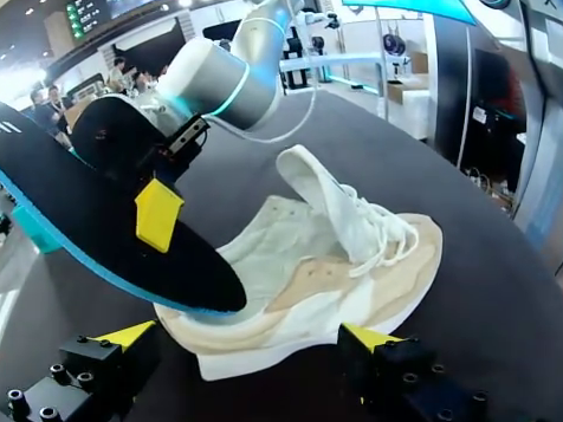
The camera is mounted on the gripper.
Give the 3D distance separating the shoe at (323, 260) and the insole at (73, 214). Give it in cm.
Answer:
I'd say 14.2 cm.
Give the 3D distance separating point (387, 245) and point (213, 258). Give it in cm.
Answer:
I'd say 13.8 cm.
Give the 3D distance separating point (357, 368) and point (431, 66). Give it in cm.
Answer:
I'd say 212.3 cm.
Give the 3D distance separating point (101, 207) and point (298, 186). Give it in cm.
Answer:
I'd say 13.2 cm.
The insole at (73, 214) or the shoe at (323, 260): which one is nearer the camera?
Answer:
The insole is nearer.
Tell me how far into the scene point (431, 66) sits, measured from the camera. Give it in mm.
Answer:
Maybe 1428 mm.
